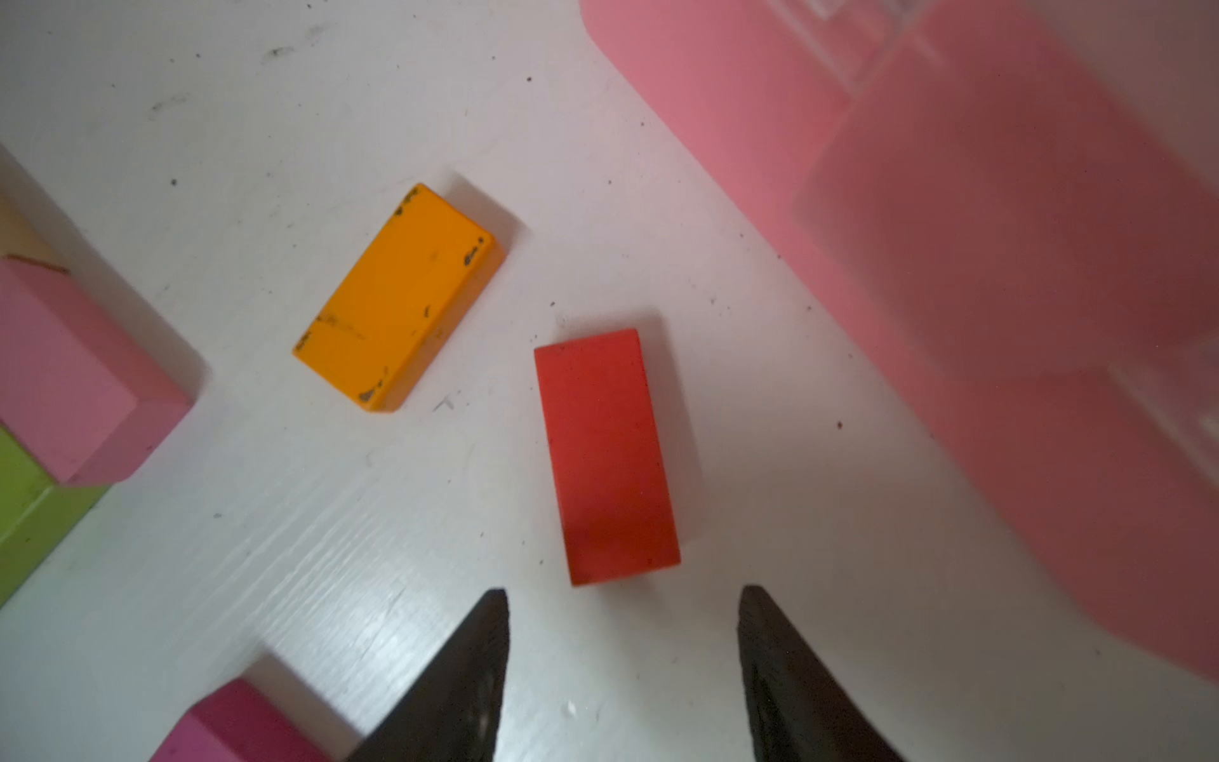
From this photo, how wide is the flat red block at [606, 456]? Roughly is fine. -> 30 millimetres
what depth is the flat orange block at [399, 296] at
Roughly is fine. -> 122 millimetres
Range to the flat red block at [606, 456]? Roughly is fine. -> 115 millimetres
